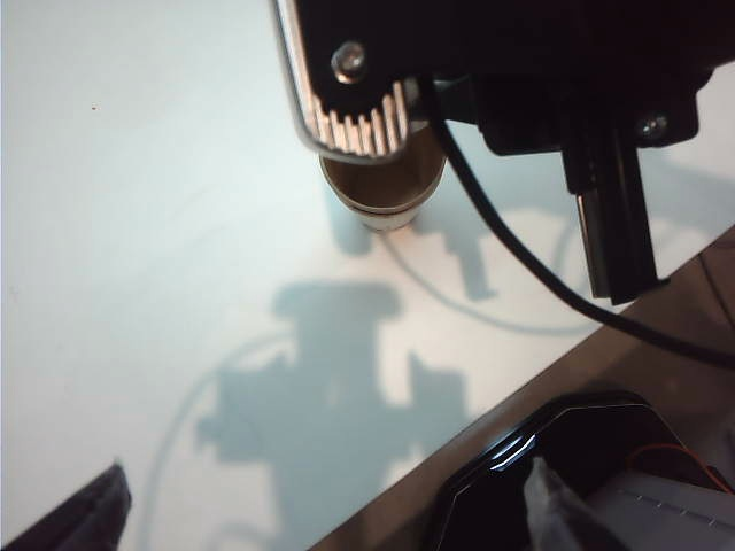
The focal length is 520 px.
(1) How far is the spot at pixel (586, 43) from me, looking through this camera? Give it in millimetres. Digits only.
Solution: 122
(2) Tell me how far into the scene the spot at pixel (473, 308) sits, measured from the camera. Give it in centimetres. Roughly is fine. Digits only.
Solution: 39
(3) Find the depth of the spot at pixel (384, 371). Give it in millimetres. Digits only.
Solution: 388
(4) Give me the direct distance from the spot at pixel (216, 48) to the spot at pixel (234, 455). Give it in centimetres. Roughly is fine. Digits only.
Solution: 32
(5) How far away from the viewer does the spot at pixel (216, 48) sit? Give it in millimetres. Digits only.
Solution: 432
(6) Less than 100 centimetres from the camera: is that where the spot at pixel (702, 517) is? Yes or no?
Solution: Yes
